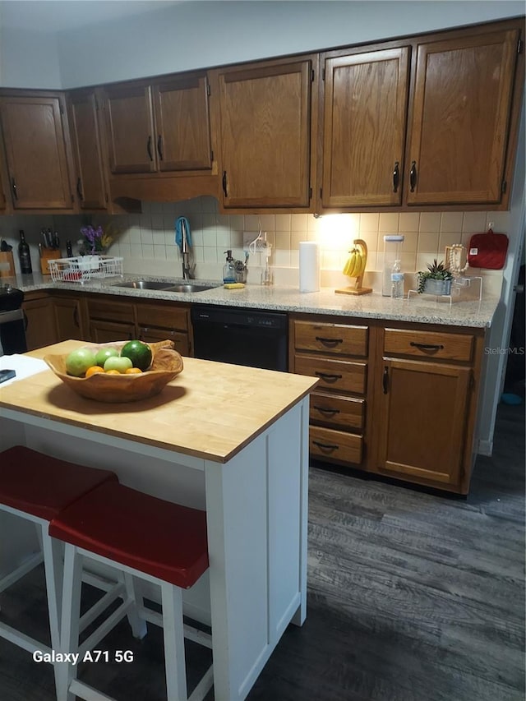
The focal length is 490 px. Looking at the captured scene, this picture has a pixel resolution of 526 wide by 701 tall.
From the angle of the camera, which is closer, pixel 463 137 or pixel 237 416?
pixel 237 416

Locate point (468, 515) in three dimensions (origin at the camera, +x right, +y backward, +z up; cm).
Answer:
(100, -239, -80)

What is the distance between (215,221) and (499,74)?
6.24 feet

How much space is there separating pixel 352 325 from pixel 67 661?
1820mm

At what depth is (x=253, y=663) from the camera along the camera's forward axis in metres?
1.45

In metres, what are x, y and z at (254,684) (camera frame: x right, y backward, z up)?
(-0.03, -1.53, -1.04)

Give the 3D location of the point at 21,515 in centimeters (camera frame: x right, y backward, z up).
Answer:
(-72, -147, -49)

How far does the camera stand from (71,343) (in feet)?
6.42

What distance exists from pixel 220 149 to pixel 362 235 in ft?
3.27

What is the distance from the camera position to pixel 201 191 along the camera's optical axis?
10.2 ft

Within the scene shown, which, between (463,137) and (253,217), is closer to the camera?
(463,137)

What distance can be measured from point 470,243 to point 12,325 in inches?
114

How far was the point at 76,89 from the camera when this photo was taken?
3.38 metres

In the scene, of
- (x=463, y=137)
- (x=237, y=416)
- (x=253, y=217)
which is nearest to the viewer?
(x=237, y=416)

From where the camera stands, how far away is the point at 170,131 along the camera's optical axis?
122 inches

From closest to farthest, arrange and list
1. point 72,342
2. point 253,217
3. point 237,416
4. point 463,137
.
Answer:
point 237,416
point 72,342
point 463,137
point 253,217

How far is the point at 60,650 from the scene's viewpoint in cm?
145

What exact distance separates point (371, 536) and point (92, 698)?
1297 millimetres

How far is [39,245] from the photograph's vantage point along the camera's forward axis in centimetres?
398

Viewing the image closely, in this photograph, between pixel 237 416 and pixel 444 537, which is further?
pixel 444 537

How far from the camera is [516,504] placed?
2.48m

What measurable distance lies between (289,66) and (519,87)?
3.75 feet

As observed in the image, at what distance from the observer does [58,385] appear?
1529mm
